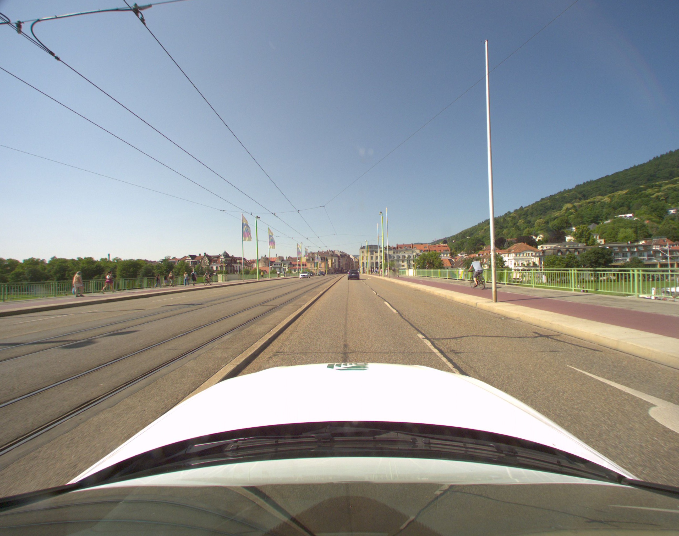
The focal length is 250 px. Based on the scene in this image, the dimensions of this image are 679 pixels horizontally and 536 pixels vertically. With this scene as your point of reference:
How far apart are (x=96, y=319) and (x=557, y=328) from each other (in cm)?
1294

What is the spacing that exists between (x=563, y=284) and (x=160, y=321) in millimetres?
16653

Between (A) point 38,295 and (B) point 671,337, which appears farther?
(A) point 38,295

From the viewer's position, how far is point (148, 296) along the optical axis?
1851 centimetres

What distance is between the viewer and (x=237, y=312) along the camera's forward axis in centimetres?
888

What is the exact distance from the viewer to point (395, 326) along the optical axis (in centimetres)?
655

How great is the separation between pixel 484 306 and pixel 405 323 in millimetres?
4035

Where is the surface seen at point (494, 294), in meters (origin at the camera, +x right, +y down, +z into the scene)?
(6.92, 1.24, 11.67)

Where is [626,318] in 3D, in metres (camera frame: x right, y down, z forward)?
(6.63, 1.20, 5.97)

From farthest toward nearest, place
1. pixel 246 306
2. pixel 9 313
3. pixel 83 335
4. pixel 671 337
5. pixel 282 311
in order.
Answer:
pixel 9 313, pixel 246 306, pixel 282 311, pixel 83 335, pixel 671 337

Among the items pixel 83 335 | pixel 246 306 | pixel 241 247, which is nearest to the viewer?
pixel 83 335

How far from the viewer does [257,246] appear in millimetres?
42650

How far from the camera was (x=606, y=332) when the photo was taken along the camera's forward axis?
4.93 metres

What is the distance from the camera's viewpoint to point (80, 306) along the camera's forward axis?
13.6 meters

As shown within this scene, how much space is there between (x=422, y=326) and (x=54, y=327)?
1071 cm

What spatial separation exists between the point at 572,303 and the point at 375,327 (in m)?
6.83

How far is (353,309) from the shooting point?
365 inches

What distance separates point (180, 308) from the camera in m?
10.2

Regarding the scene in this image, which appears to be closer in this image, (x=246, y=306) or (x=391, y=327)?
(x=391, y=327)

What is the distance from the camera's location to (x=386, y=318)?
7.56m

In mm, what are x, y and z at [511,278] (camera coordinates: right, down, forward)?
(10569, 721, 16024)

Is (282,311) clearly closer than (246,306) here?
Yes

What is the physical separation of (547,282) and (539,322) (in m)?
8.56
